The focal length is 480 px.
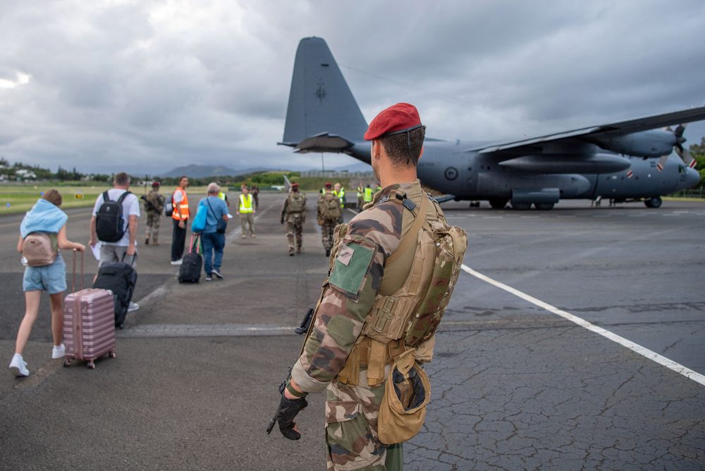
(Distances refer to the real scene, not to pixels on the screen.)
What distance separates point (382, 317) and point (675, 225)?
20685 mm

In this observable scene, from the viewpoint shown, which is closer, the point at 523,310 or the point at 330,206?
the point at 523,310

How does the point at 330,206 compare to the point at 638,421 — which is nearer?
the point at 638,421

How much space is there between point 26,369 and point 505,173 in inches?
956

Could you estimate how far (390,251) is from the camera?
2.03 meters

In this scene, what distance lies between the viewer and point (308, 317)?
2395 mm

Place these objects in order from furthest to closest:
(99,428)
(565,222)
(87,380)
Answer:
(565,222) → (87,380) → (99,428)

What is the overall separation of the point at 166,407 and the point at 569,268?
8.98 metres

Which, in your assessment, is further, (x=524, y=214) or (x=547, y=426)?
(x=524, y=214)

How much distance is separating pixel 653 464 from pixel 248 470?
2728mm

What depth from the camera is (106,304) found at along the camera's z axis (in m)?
5.16

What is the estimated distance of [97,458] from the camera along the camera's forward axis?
333 cm

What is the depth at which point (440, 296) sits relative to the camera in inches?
83.6

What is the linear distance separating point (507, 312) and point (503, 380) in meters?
2.63

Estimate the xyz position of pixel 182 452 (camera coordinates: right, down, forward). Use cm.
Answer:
(-120, 153, 340)

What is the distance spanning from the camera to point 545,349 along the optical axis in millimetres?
5578

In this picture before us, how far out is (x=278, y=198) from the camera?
54688 millimetres

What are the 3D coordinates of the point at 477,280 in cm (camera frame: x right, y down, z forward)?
(243, 88, 940)

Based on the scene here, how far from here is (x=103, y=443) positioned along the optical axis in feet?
11.6

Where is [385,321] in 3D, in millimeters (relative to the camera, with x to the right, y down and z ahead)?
(146, 375, 2109)

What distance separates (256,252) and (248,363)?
818cm

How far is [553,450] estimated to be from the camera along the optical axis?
3.49 meters

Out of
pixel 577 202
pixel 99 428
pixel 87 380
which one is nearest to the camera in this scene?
pixel 99 428
